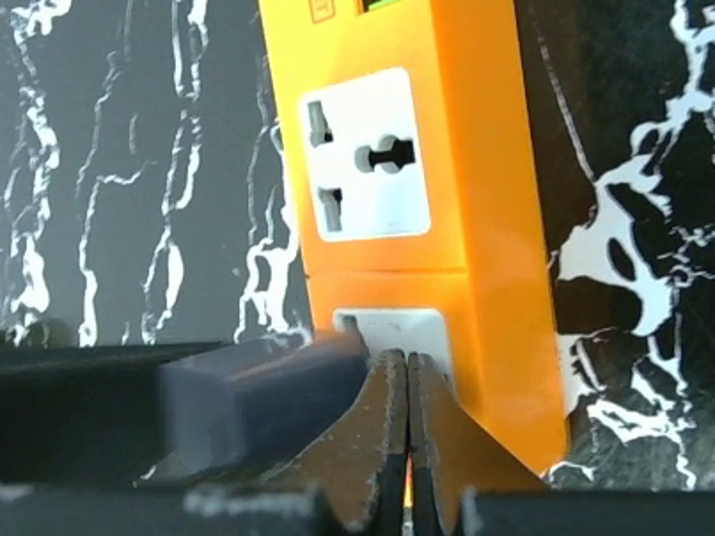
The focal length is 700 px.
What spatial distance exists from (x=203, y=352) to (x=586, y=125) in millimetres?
96

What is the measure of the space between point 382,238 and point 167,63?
0.136 metres

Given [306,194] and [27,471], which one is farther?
[306,194]

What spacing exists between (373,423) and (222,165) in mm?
154

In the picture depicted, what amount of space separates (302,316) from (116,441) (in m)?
0.084

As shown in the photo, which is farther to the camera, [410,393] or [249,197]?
[249,197]

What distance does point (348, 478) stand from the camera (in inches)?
3.19

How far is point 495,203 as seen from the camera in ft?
0.464

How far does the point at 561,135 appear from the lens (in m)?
0.149

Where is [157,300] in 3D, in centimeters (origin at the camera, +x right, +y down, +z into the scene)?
(-7.9, 1.3, 28.3)

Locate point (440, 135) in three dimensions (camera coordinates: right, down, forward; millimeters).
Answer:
(16, -26, 135)

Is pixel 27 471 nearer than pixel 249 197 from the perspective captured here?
Yes

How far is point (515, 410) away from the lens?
0.146m

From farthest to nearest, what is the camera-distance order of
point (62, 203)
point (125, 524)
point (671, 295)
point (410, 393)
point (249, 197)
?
point (62, 203)
point (249, 197)
point (671, 295)
point (410, 393)
point (125, 524)

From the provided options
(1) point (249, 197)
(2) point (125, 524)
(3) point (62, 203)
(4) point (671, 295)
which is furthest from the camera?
(3) point (62, 203)

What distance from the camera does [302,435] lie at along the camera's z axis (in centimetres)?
14.0

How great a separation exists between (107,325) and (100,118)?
9.2cm

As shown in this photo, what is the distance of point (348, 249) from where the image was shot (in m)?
0.157

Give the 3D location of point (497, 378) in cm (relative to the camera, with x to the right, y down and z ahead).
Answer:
(2.9, 2.3, 14.2)

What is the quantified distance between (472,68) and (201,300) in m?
0.156

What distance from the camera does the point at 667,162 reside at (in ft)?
0.440

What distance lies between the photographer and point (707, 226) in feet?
0.431

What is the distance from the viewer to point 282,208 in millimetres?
219
